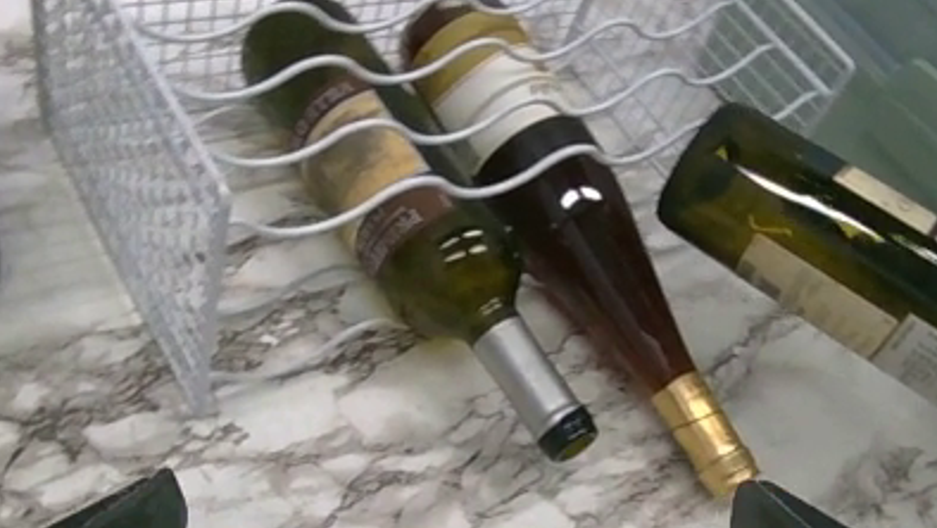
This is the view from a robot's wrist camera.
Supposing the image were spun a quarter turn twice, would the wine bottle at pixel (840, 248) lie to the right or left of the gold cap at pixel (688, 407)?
Left.
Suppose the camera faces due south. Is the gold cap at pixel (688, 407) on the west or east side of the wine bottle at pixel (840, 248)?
East.
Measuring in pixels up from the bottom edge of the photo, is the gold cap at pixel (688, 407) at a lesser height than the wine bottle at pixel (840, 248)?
Yes.
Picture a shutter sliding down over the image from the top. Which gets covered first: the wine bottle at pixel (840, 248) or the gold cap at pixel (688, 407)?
The wine bottle.
